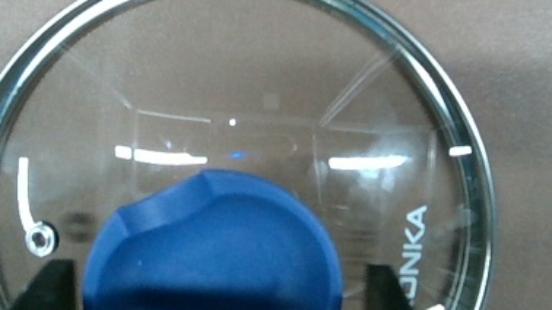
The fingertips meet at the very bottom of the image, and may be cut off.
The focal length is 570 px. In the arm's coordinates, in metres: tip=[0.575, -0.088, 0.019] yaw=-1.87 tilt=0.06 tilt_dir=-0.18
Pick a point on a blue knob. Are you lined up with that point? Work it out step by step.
Blue knob: at (213, 277)
Spot straight below the gripper: (220, 303)
Gap right in the image ≈ 0.001 m
Gap up in the image ≈ 0.020 m
Image right, in the arm's axes = (cos(yaw), sin(yaw)) = (cos(-1.87), sin(-1.87)) = (-0.295, -0.956)
Image up, in the arm's axes = (-sin(yaw), cos(yaw)) = (0.956, -0.295)
Move = gap right · image right + gap up · image up = 0.001 · (-0.295, -0.956) + 0.020 · (0.956, -0.295) = (0.019, -0.007) m
New position = tip + move = (0.575, -0.088) + (0.019, -0.007) = (0.594, -0.095) m
Length of the move = √(0.019² + (-0.007)²) = 0.02025 m
Lined up (within 0.02 m)? 0.02025 ≥ 0.02, so no
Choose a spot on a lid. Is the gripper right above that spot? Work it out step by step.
Lid: at (248, 67)
Spot straight below the gripper: (220, 303)
Gap right in the image ≈ 0.008 m
Gap up in the image ≈ 0.068 m
Image right, in the arm's axes = (cos(yaw), sin(yaw)) = (cos(-1.87), sin(-1.87)) = (-0.295, -0.956)
Image up, in the arm's axes = (-sin(yaw), cos(yaw)) = (0.956, -0.295)
Move = gap right · image right + gap up · image up = 0.008 · (-0.295, -0.956) + 0.068 · (0.956, -0.295) = (0.063, -0.028) m
New position = tip + move = (0.575, -0.088) + (0.063, -0.028) = (0.638, -0.116) m
Length of the move = √(0.063² + (-0.028)²) = 0.069 m
Lined up (within 0.02 m)? 0.069 ≥ 0.02, so no
